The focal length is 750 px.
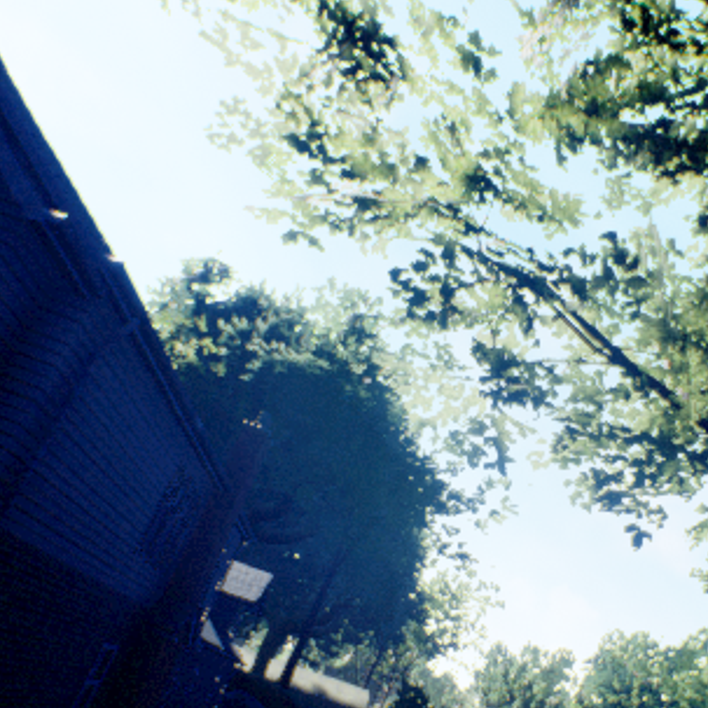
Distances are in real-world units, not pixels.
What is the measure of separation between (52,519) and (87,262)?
407 centimetres

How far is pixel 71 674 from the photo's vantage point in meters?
14.4

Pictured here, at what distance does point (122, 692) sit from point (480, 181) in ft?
50.2

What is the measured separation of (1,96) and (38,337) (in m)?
3.28

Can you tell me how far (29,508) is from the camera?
10.9m

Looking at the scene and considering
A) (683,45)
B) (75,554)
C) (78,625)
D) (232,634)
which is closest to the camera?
(683,45)

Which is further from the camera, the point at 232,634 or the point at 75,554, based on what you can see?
the point at 232,634

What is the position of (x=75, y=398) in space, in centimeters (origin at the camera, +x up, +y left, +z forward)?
(-68, 356, 1089)

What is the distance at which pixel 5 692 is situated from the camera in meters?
12.0

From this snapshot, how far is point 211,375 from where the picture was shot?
55.9 metres

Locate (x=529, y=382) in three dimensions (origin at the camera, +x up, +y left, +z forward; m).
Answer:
(-0.24, -1.50, 6.27)

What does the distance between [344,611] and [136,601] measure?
6253cm

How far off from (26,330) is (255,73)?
5479 millimetres

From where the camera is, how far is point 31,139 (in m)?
11.2

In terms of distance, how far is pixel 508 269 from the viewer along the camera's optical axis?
15.9ft

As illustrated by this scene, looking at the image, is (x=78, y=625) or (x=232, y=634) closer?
(x=78, y=625)

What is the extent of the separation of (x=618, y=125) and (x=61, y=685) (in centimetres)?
1423

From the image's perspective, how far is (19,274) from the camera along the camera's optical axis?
33.3 feet

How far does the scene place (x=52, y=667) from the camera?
1344 cm

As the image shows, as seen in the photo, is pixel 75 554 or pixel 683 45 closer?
pixel 683 45

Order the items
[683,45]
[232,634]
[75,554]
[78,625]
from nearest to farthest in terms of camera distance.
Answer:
[683,45] → [75,554] → [78,625] → [232,634]

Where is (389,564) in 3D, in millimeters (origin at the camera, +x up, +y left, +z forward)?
(-20937, -3533, 72880)

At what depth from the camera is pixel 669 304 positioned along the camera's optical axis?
5.20 m
